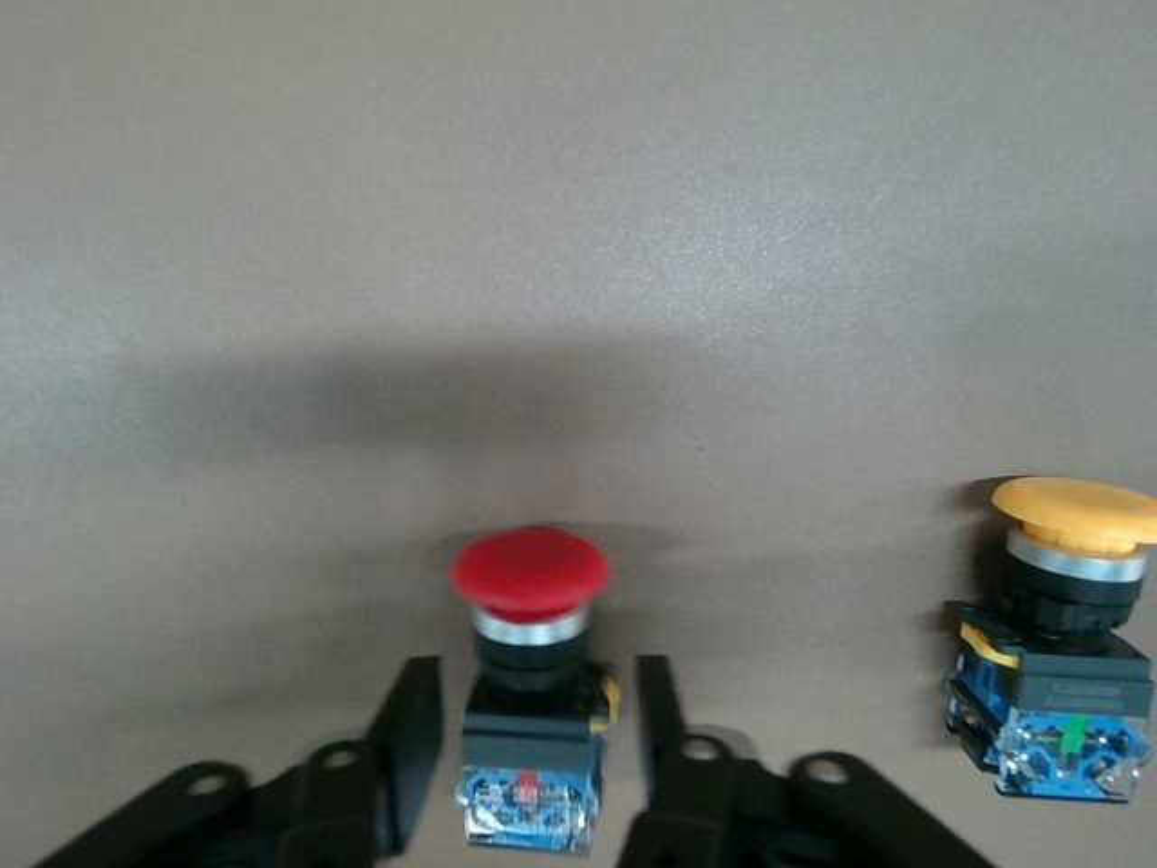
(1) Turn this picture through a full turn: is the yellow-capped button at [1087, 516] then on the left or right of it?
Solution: right
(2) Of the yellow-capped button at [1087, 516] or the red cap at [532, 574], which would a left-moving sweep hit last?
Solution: the red cap
